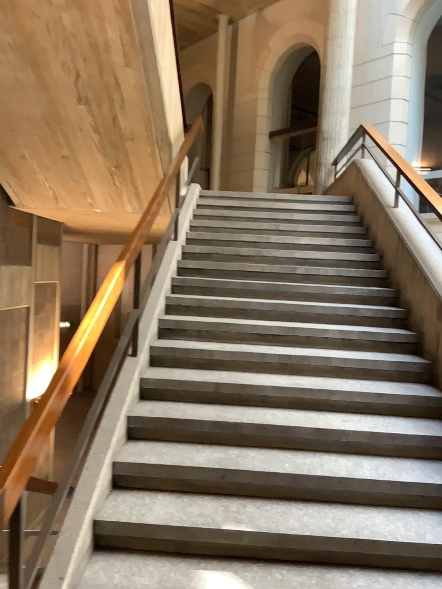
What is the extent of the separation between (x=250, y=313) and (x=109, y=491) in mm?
1983

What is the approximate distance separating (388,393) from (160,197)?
211cm

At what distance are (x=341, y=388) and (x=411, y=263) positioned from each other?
4.42ft

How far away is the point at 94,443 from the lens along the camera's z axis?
2.61m

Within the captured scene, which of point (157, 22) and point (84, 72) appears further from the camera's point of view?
point (84, 72)

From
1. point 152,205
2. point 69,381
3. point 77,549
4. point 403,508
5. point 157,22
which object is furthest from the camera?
point 157,22

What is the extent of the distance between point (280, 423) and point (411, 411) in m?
0.85

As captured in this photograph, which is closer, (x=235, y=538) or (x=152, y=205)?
(x=235, y=538)

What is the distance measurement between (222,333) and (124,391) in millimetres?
1301

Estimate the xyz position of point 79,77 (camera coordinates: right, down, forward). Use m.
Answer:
(-1.27, -1.95, 4.82)

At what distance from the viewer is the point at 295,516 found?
2564 millimetres

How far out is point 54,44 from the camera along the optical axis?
178 inches

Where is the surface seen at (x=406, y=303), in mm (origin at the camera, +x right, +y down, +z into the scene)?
(1497, 70, 4316)

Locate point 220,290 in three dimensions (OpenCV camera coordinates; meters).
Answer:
(-0.01, -0.03, 4.59)

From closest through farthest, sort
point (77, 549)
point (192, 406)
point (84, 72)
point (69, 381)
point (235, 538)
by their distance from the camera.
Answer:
point (69, 381) < point (77, 549) < point (235, 538) < point (192, 406) < point (84, 72)

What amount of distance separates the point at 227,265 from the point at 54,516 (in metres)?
3.14

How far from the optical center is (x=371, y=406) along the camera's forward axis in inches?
133

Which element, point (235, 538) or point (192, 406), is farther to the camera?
point (192, 406)

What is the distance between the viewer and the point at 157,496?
8.75ft

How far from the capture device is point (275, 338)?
402cm

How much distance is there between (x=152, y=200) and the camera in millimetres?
3937

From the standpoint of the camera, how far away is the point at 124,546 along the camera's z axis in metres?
2.49

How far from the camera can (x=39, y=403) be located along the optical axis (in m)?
1.91
